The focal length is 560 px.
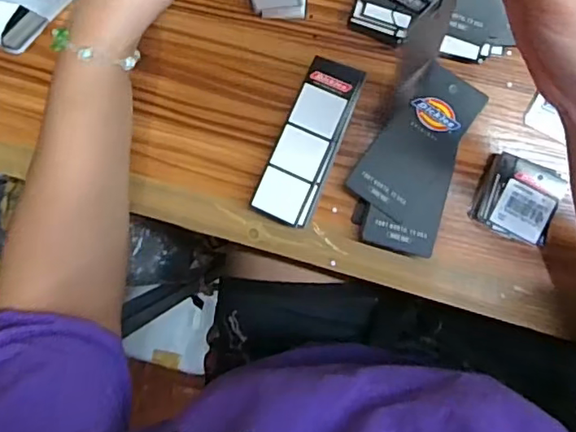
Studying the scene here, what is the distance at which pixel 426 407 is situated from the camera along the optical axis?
0.320 metres

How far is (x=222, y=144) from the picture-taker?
43.7cm

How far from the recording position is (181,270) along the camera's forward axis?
753 millimetres

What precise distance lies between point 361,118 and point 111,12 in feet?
0.643

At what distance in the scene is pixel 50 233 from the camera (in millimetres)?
347

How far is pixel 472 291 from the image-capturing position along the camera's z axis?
41.0cm

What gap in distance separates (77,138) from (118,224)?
75 millimetres

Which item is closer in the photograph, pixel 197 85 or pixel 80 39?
pixel 80 39

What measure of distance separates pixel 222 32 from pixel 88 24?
0.153m

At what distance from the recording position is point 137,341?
132.8 cm

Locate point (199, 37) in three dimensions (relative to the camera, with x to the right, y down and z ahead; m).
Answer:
(-0.071, -0.145, 0.431)

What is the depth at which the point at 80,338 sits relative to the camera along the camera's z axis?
0.343 m

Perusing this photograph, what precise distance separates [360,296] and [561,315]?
0.612ft

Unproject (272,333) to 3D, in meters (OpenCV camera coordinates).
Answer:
(-0.013, 0.102, 0.538)

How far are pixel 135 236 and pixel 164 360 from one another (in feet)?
2.561

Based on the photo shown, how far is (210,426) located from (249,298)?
24.0 centimetres

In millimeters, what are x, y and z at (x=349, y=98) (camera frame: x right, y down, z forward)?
(45, -86, 392)

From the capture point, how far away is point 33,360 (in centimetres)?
32.4

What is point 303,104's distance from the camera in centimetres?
39.5
